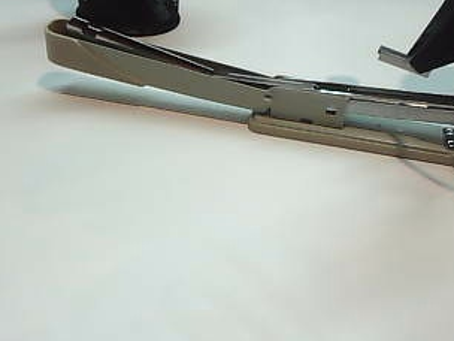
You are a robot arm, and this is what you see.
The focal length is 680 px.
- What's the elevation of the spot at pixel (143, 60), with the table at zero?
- 3.1 centimeters
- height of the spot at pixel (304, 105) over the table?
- 2.1 centimeters
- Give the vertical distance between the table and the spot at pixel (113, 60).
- 2.8 centimeters
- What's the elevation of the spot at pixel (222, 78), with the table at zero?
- 2.7 centimeters
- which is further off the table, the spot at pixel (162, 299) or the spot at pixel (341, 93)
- the spot at pixel (341, 93)
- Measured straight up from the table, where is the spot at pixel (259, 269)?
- 0.0 centimeters
